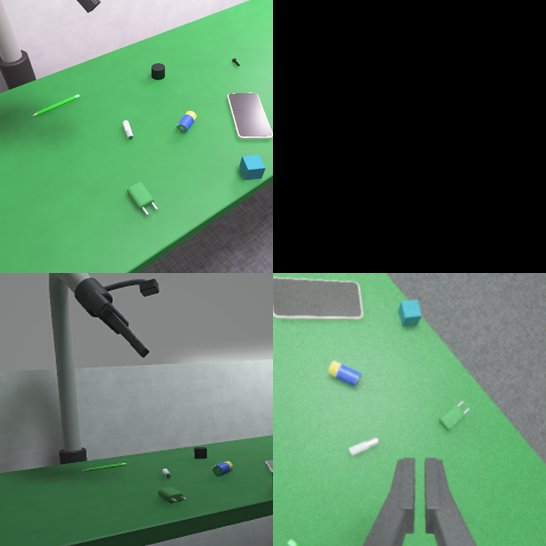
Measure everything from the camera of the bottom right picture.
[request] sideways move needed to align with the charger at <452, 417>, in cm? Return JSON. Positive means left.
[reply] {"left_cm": -6.3}
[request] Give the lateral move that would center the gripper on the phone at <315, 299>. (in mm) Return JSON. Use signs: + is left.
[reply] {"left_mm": 187}
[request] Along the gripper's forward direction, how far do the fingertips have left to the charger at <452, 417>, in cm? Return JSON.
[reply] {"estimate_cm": 28.0}
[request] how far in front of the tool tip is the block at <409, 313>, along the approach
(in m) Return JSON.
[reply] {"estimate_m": 0.378}
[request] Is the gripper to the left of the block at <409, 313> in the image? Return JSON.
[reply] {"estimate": false}
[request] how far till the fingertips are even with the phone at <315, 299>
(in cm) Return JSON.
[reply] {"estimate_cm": 37.1}
